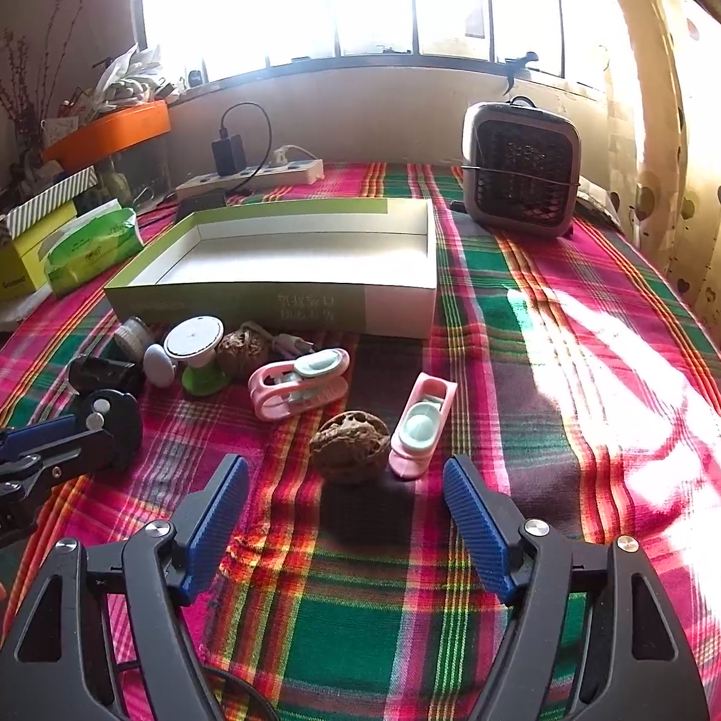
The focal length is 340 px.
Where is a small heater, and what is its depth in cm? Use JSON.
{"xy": [521, 167], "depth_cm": 24.3}
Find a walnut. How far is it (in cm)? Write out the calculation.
Location: (350, 447)
Edges: (309, 447), (388, 447)
Size in pixels = 388 − 309 = 79 px
True size ≈ 3.0 cm
Depth = focal length × true size / size in pixels = 340 × 3.0 / 79 = 12.9 cm
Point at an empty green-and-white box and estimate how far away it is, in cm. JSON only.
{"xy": [290, 261], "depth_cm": 26.9}
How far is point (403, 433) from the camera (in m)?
0.127
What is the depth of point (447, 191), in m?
0.397
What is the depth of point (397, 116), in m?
0.481
